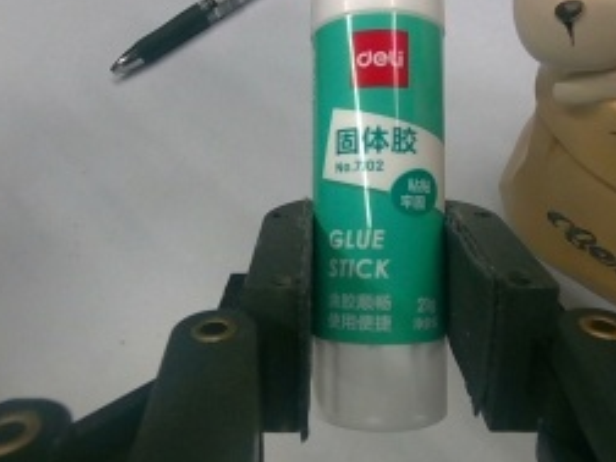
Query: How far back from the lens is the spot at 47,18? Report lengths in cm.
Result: Around 31.2 cm.
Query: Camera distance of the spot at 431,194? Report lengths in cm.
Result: Around 8.2 cm.
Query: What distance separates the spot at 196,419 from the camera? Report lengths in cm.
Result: Around 5.2 cm.
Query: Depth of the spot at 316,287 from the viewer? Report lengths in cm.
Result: Around 8.4 cm.
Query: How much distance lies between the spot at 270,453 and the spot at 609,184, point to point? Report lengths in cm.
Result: Around 11.8 cm.
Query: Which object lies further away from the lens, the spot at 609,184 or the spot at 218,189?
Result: The spot at 218,189.
